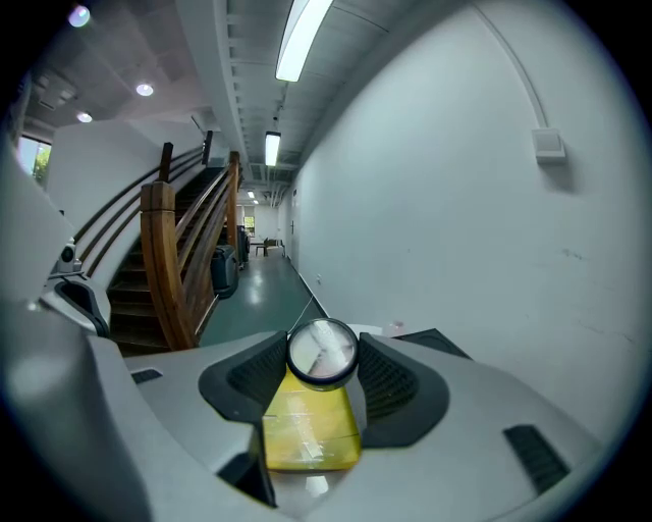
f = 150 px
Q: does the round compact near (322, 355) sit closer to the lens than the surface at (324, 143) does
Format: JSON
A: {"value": true}
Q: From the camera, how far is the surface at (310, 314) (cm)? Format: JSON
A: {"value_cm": 182.5}
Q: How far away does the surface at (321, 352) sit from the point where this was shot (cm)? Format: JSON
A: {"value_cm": 8.5}
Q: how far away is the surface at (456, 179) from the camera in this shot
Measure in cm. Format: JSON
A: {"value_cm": 41.8}
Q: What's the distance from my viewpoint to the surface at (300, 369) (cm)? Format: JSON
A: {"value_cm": 7.9}
